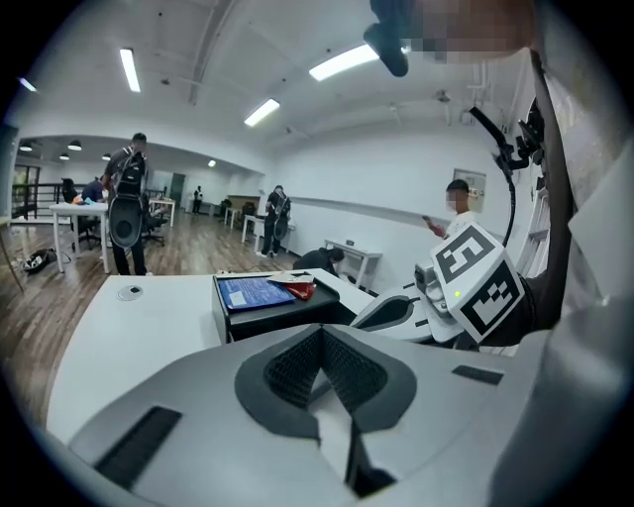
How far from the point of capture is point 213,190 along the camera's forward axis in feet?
15.734

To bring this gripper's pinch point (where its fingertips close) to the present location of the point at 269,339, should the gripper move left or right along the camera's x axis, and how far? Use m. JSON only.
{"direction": "left", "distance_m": 0.037}

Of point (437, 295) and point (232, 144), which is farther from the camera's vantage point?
point (232, 144)

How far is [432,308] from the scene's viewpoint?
12.2 centimetres

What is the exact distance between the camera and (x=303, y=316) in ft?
0.862

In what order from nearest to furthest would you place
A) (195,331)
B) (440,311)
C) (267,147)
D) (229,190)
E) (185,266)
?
(440,311) → (195,331) → (185,266) → (267,147) → (229,190)

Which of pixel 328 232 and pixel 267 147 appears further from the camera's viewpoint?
pixel 267 147

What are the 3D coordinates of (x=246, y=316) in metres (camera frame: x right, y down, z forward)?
(-0.106, 0.096, 0.197)

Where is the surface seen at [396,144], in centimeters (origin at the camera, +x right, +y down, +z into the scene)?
(126.2, -173.6, 195.0)

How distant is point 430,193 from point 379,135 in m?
1.368

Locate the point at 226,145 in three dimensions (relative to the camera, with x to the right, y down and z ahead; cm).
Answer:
(-240.1, -277.7, 305.2)

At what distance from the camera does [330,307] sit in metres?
0.312

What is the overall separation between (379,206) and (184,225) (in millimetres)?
5158

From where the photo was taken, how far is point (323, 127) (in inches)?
106.65

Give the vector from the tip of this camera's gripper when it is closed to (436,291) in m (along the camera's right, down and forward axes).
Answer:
(0.107, -0.014, 0.012)

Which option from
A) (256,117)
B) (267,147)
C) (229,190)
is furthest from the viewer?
(229,190)

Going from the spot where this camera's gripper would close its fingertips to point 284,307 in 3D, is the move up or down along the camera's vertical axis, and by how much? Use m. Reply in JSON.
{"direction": "down", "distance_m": 0.045}

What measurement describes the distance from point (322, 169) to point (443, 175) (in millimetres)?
2249

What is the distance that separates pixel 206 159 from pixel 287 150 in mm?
3238

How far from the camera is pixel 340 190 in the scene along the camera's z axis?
2.708 metres

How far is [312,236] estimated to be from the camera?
3251 millimetres

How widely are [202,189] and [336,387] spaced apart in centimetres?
662.6

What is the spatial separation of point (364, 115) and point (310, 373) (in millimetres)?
3303

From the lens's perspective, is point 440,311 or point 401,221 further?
point 401,221

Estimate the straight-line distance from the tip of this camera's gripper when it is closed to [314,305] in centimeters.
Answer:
17.9

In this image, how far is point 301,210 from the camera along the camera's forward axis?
11.322 ft

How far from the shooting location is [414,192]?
6.149 feet
